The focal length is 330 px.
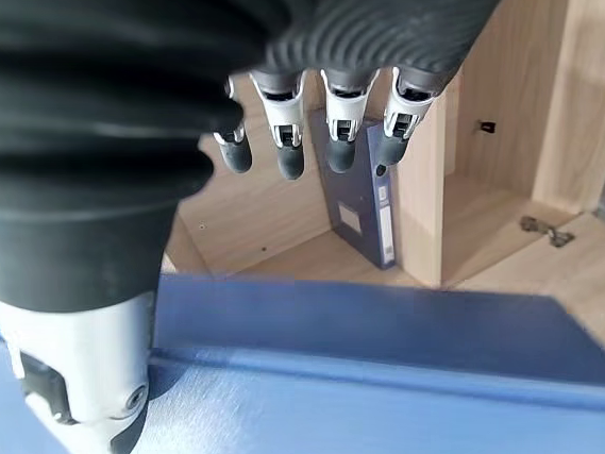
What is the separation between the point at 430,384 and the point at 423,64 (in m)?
0.090

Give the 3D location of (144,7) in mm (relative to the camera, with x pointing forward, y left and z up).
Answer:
(41, 20, 27)

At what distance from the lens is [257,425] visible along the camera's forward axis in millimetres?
104

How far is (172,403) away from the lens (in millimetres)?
104

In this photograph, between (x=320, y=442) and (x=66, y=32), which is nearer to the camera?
(x=66, y=32)

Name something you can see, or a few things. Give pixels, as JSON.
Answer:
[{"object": "dark binder", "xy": [364, 191]}]

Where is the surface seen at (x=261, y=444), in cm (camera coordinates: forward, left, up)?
(10.5, 1.4, -7.1)

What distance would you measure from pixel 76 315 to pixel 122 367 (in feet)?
0.063

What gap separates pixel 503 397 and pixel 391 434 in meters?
0.036

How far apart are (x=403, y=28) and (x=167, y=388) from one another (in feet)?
0.379

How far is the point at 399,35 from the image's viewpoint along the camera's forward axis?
2.69 inches

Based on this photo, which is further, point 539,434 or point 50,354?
point 539,434

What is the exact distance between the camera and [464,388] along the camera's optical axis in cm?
10.4

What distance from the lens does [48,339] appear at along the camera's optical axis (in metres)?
0.060

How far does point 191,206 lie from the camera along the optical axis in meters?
0.689

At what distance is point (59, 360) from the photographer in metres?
0.062

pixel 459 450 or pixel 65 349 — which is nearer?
pixel 65 349

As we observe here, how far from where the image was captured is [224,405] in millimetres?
104
